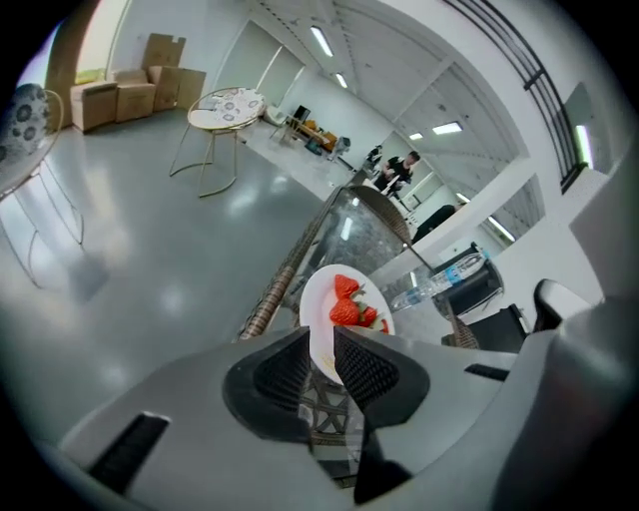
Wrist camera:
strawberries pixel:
column 344, row 311
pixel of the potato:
No potato visible.
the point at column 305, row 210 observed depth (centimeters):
142
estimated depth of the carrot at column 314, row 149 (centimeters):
Not in this picture.
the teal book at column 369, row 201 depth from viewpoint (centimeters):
Not visible.
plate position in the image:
column 319, row 313
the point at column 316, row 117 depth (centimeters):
411
